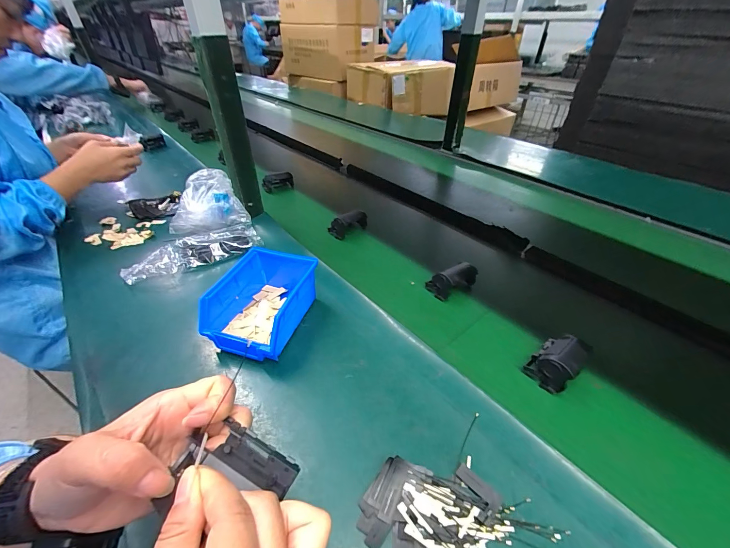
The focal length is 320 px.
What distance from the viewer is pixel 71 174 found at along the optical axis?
2.003 feet

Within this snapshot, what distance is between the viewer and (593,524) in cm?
26.5

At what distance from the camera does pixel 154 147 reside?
1.060m

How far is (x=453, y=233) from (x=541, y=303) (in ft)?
0.709

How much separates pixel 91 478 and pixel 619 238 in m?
0.832

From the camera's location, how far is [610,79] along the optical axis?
40.74 inches

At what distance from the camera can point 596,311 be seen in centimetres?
48.7

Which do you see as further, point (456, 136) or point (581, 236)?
point (456, 136)

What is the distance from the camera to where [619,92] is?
1.003 metres

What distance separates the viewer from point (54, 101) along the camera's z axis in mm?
1318

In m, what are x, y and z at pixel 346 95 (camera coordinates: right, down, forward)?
(-0.109, -1.066, 1.885)

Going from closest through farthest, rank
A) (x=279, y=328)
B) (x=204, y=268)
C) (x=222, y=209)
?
(x=279, y=328), (x=204, y=268), (x=222, y=209)

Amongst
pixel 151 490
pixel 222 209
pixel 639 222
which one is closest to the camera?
pixel 151 490

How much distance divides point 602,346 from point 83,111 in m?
1.844

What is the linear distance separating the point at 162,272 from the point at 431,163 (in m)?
0.773

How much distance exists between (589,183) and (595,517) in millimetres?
822

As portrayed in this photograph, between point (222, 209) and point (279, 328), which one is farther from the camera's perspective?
point (222, 209)

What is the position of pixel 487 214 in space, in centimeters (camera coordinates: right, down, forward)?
(28.7, -13.9, 74.1)

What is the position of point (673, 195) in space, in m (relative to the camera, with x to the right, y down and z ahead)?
(0.782, -0.198, 0.799)

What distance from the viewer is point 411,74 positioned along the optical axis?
141.1 cm

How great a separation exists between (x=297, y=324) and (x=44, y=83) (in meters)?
1.654

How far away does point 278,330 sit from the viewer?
1.243ft
